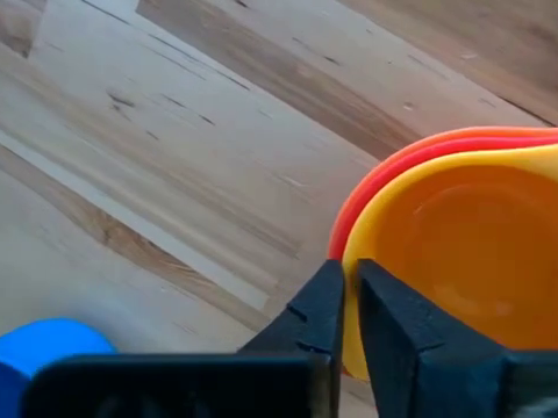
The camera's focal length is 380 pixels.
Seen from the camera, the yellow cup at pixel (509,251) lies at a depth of 4.6 inches.
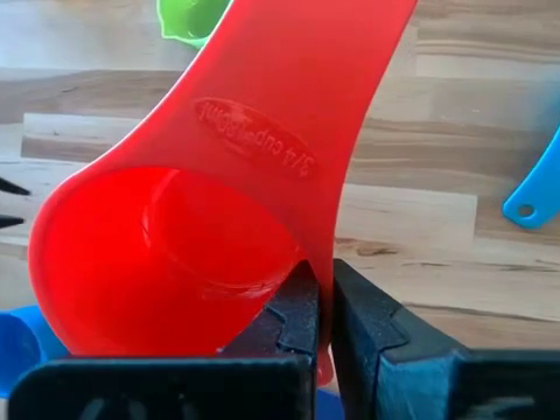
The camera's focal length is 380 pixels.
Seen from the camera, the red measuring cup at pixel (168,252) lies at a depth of 5.2 inches.
